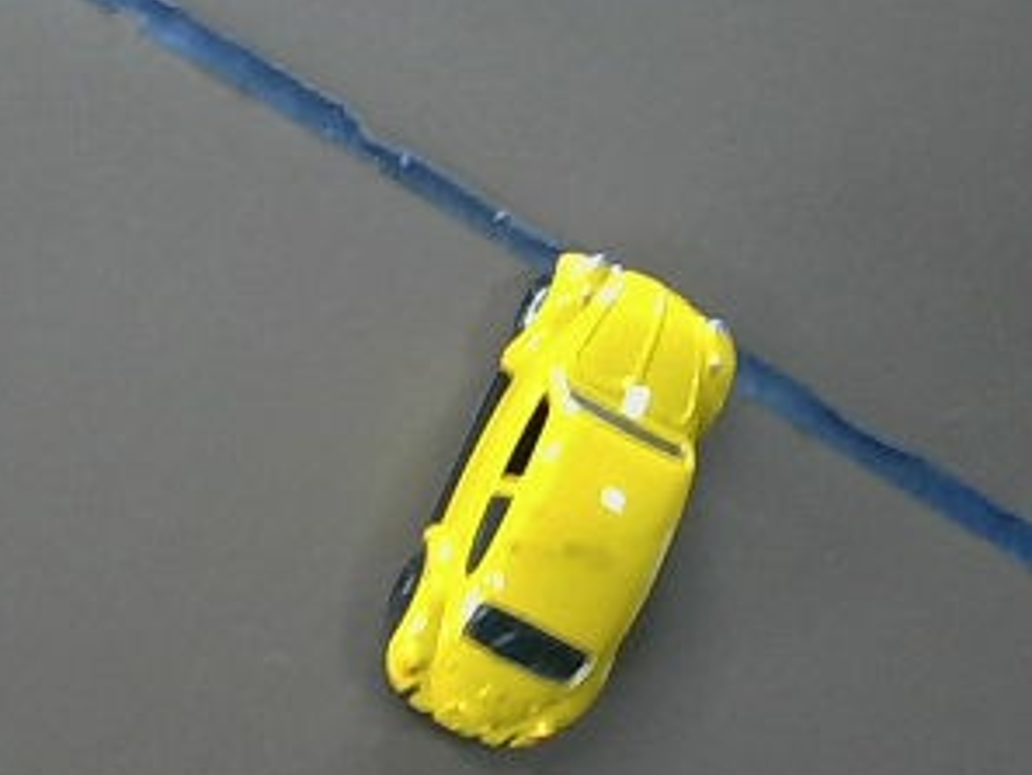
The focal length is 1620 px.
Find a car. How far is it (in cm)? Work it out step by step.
Position in the image: (526, 582)
Endpoints: (454, 732), (664, 285)
Size in the image = √((664 - 454)² + (732 - 285)²) = 494 px
Physical size ≈ 10.7 cm
Depth = focal length × physical size / size in the image = 1620 × 10.7 / 494 = 35.1 cm
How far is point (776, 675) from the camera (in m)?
0.373
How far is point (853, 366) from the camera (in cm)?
38.7
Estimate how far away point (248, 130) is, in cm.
36.5
